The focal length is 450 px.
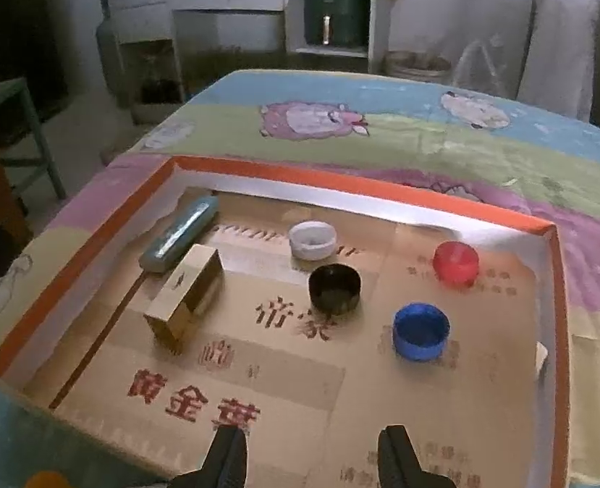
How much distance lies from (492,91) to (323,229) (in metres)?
1.140

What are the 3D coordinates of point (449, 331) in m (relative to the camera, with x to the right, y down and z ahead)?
(0.079, 0.044, 0.223)

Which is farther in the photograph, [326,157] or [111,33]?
[111,33]

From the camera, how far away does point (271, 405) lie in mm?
214

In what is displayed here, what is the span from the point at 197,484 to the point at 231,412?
13.3 centimetres

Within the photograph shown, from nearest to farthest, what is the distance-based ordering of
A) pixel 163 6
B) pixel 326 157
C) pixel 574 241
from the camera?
pixel 574 241, pixel 326 157, pixel 163 6

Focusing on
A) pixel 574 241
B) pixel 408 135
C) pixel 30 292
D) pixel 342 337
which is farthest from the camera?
pixel 408 135

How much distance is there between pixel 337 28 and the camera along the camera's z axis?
1612 mm

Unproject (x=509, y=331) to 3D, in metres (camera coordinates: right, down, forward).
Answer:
(0.122, 0.048, 0.238)

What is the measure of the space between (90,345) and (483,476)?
234 millimetres

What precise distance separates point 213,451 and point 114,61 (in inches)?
91.67

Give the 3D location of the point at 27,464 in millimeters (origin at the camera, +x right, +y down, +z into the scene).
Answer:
(-151, 112, 189)

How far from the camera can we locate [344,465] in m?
0.188

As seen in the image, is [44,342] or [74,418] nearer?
[74,418]

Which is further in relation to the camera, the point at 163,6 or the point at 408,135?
the point at 163,6

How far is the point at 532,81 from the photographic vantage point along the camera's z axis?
4.082ft

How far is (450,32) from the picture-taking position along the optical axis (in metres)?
1.780

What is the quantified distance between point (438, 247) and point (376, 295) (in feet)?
0.187

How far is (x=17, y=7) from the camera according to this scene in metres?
1.941

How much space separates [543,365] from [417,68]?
179.9 cm

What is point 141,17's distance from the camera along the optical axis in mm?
1705

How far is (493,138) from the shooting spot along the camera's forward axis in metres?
0.444

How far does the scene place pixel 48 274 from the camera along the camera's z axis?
11.89 inches
